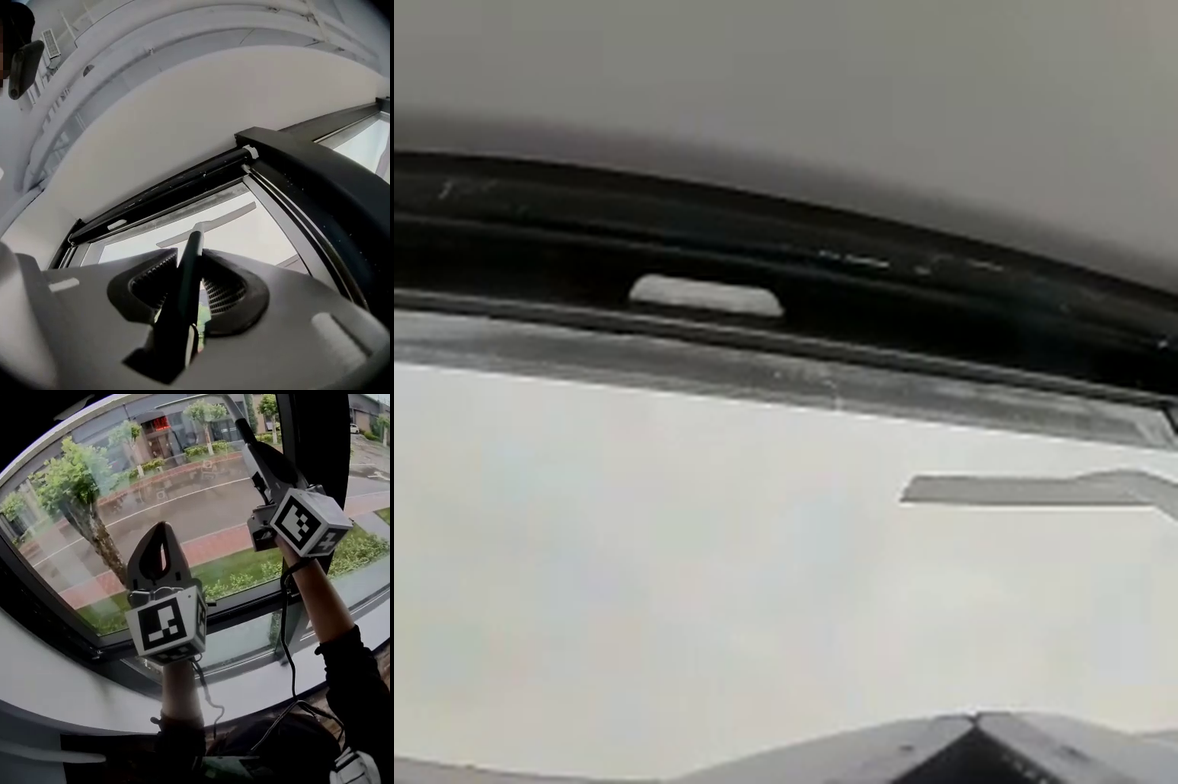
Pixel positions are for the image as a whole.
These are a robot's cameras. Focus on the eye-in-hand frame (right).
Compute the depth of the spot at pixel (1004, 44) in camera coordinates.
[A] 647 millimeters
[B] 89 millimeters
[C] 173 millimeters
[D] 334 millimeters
D
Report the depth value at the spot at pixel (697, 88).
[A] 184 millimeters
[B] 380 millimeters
B
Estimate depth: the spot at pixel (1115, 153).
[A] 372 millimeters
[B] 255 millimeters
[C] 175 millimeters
A
